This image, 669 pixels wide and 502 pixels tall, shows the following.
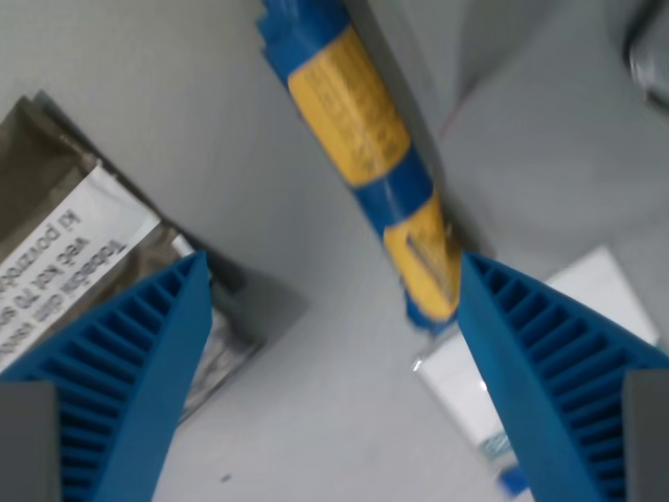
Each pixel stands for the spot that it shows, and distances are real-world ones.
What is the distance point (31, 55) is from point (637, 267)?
28.1cm

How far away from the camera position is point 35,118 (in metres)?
0.269

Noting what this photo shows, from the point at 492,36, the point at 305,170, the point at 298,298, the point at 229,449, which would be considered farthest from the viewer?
the point at 229,449

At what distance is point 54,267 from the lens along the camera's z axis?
295mm

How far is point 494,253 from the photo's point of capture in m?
0.295

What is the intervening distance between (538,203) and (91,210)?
7.90 inches

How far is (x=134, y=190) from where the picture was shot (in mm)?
285

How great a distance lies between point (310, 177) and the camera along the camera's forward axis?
0.281 m

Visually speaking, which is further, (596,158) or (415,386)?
(415,386)

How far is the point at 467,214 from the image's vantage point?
287 mm

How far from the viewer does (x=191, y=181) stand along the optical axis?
0.927 feet

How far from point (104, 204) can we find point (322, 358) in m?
0.126

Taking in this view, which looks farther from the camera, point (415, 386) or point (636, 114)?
point (415, 386)

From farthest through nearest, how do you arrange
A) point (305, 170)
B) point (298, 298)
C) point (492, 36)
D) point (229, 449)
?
point (229, 449) → point (298, 298) → point (305, 170) → point (492, 36)

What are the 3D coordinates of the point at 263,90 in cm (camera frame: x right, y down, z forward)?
(-3.1, -7.1, 26.7)

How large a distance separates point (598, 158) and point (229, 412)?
0.216m

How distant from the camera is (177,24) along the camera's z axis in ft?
0.844

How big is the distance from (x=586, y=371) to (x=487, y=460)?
0.824 feet

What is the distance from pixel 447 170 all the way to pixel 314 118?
69mm

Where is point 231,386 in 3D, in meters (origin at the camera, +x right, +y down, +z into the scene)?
(-0.054, 0.066, 0.323)

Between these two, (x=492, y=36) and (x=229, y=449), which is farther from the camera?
(x=229, y=449)

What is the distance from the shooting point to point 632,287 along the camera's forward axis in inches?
11.82

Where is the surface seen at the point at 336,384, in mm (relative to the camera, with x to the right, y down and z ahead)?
(-1, 64, 322)
